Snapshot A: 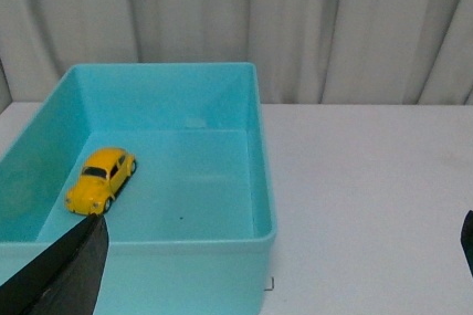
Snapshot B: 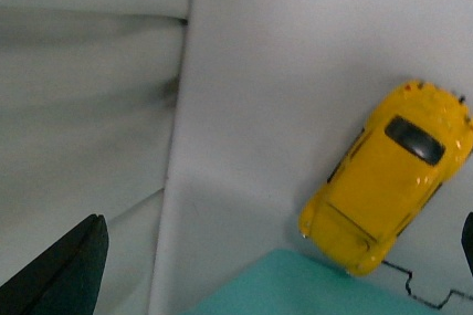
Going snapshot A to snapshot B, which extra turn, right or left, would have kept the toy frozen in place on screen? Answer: right
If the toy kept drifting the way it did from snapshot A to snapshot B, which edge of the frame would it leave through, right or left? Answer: right
